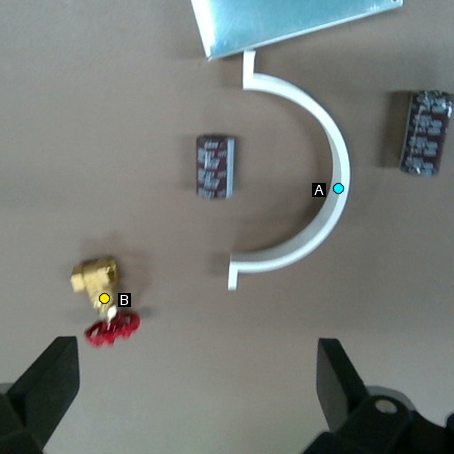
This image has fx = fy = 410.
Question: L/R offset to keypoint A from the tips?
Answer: 10.3 cm to the right

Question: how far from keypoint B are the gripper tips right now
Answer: 22.6 cm

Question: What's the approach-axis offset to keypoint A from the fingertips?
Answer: 17.0 cm

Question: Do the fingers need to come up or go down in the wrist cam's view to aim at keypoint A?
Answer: up

